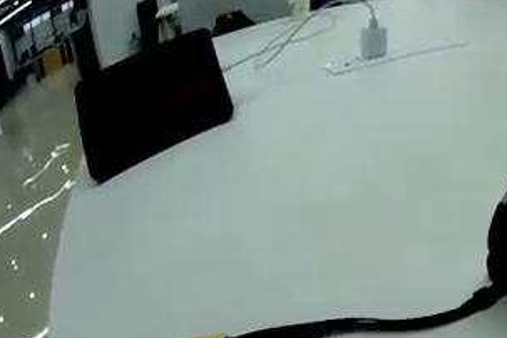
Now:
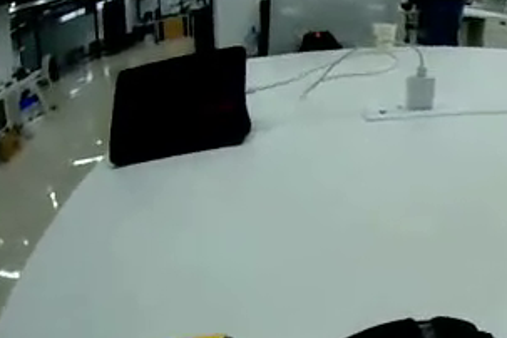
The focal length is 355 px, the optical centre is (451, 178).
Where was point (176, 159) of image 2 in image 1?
[167, 153]
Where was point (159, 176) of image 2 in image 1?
[160, 172]
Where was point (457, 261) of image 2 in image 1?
[485, 154]
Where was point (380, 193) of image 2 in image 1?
[393, 123]
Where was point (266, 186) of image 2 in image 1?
[288, 143]
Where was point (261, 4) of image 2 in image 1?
[138, 7]
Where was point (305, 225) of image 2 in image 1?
[351, 160]
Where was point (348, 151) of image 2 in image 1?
[339, 100]
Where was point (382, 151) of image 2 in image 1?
[368, 94]
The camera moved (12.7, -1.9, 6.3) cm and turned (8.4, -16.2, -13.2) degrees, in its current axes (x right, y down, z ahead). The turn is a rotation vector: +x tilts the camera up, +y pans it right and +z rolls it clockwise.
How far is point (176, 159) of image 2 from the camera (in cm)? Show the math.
Match in image 1: (167, 153)
Lens distortion: too large to triangulate
Estimated depth ≈ 36.8 cm
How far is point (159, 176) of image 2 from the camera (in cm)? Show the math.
Match in image 1: (160, 172)
Lens distortion: too large to triangulate
Estimated depth ≈ 33.0 cm
